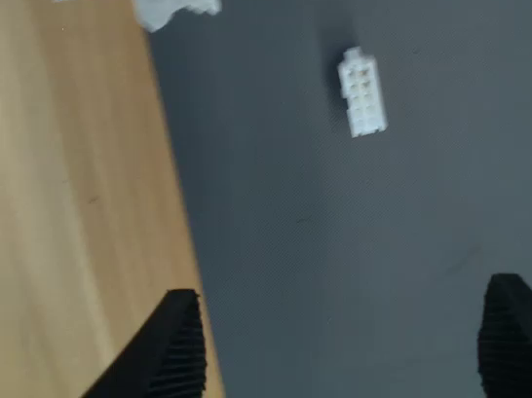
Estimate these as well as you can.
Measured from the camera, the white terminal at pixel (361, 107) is 8.1 inches away.
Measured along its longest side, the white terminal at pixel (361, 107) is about 1.3 inches.
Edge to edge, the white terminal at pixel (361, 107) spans 0.6 inches.
